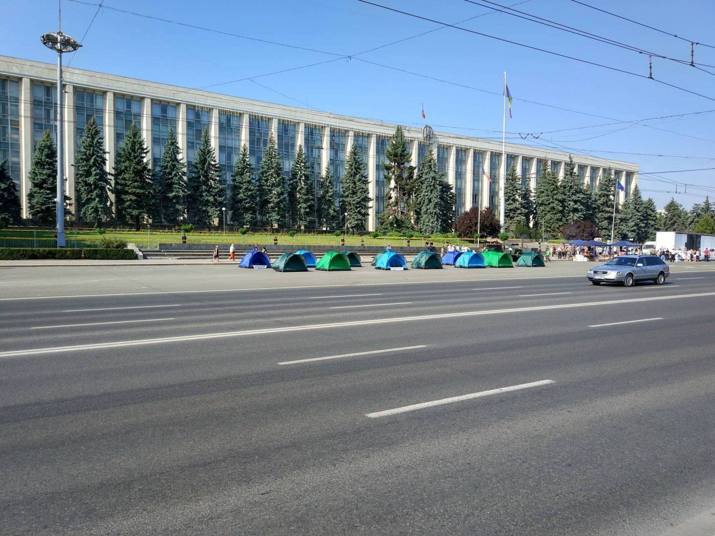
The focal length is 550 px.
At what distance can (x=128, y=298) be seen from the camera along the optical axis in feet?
57.6

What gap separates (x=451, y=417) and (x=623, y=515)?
209 cm

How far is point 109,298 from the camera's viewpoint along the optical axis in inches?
698

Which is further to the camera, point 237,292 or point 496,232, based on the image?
point 496,232

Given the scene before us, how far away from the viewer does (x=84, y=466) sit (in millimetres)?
4355

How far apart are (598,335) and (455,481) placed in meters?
7.98

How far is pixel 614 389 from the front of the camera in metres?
6.96

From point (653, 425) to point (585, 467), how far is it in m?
1.60

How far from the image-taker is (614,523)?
3.73m

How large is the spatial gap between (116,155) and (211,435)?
71407mm

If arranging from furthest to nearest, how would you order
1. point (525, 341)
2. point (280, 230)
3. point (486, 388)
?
1. point (280, 230)
2. point (525, 341)
3. point (486, 388)

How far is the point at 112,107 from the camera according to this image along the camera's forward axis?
70625 mm

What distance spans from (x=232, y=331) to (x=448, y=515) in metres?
7.74

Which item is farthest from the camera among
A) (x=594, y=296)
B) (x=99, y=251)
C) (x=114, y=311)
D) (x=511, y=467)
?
(x=99, y=251)

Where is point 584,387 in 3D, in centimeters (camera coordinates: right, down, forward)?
(292, 153, 705)

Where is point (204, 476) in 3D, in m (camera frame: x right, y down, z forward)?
(-1.17, 1.60, 4.22)

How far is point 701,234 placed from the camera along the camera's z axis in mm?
73750

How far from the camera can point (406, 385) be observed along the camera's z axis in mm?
6891

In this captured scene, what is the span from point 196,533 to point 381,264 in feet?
110

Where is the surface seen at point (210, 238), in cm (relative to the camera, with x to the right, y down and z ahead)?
(-1391, -280, 5203)

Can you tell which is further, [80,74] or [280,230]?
[280,230]

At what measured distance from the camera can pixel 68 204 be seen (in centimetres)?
6512

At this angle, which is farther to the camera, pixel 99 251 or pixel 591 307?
pixel 99 251
